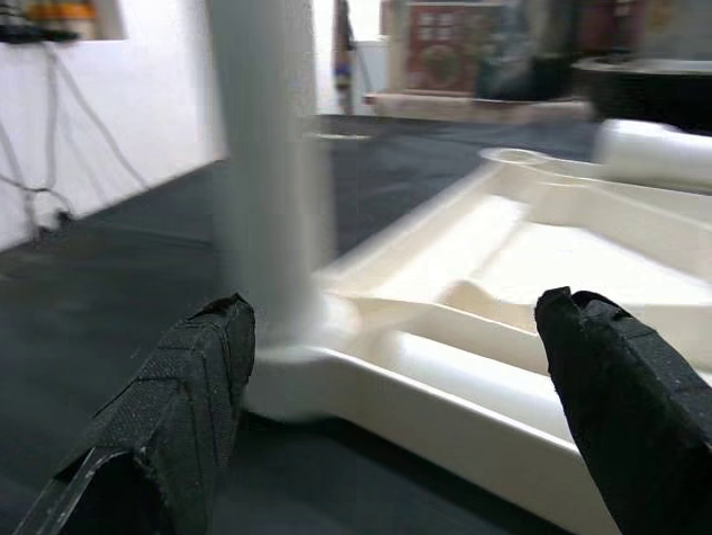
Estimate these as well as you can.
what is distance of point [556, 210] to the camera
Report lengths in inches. It's about 13.2 in away.
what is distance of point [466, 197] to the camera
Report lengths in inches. It's about 13.6 in away.
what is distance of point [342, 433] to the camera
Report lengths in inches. It's about 6.6 in away.
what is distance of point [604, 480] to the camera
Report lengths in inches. It's about 3.1 in away.
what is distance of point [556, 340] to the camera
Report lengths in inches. It's about 3.7 in away.
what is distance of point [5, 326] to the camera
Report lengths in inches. It's about 9.3 in away.
